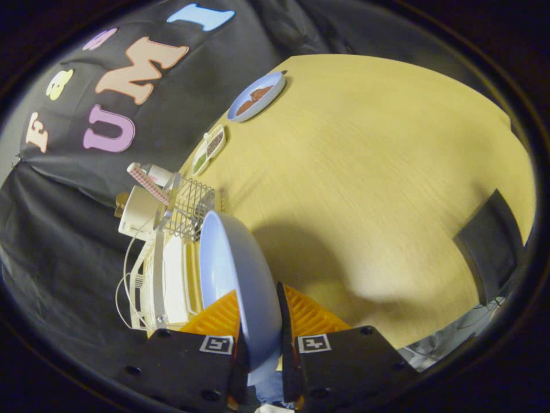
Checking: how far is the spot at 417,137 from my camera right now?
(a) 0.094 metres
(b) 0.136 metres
(b)
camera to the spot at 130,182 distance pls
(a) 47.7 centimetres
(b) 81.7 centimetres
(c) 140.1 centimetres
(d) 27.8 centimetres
(b)
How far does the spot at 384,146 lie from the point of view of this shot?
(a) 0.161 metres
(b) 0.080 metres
(a)
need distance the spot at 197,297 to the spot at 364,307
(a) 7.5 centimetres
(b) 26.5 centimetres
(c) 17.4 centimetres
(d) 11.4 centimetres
(b)
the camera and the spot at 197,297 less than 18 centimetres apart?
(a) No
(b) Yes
(a)
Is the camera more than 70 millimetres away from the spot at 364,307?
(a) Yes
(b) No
(a)
